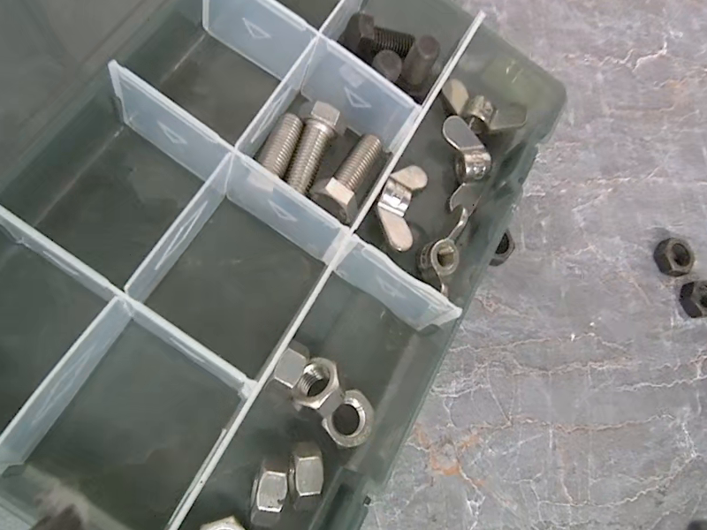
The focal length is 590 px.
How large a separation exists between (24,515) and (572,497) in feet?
0.839

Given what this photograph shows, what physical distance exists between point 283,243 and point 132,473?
120mm

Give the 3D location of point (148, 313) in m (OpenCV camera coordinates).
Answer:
(-0.079, 0.016, 0.235)

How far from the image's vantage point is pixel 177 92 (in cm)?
31.5

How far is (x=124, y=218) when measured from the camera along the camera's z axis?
0.966ft

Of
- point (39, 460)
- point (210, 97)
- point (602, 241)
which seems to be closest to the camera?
point (39, 460)

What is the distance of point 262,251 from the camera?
1.011 feet

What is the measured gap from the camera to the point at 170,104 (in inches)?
10.10

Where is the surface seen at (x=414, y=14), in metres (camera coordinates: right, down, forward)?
(0.037, -0.138, 0.334)

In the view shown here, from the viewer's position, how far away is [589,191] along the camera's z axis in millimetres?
374

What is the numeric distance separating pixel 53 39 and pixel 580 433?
0.345 meters

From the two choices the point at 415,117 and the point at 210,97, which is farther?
the point at 210,97

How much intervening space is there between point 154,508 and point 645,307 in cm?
29.2

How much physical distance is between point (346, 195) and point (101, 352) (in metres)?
0.132

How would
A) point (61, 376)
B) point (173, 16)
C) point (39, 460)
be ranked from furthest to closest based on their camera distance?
point (173, 16), point (39, 460), point (61, 376)

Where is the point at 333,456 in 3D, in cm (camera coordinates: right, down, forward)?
(-0.8, 8.5, 29.5)

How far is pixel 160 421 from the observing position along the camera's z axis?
28.0cm

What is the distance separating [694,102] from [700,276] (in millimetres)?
127

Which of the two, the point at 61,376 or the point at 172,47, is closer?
the point at 61,376

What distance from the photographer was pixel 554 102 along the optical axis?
32.5 cm

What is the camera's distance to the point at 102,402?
27.6 centimetres

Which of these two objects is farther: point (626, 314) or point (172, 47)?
point (626, 314)

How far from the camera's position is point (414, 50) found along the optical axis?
0.317m
